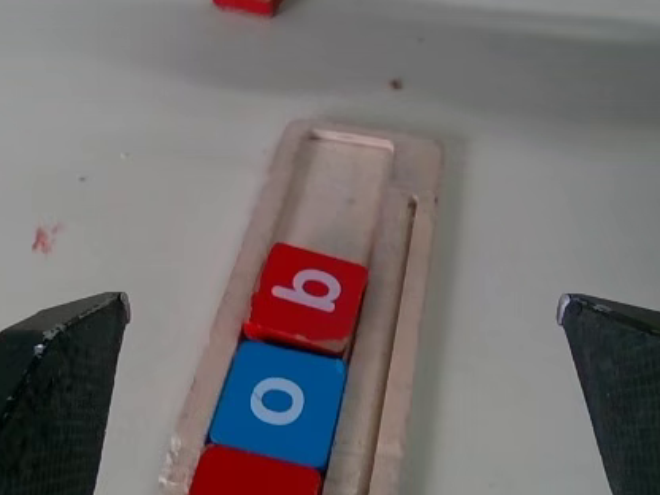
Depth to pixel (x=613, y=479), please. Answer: Pixel (x=613, y=479) sits 9.1 centimetres from the camera.
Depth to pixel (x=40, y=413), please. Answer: Pixel (x=40, y=413) sits 6.7 centimetres from the camera.
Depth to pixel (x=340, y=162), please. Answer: Pixel (x=340, y=162) sits 22.9 centimetres from the camera.
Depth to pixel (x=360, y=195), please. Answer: Pixel (x=360, y=195) sits 22.0 centimetres from the camera.
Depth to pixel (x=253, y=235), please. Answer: Pixel (x=253, y=235) sits 20.2 centimetres from the camera.
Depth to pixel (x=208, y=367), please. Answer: Pixel (x=208, y=367) sits 17.1 centimetres from the camera.
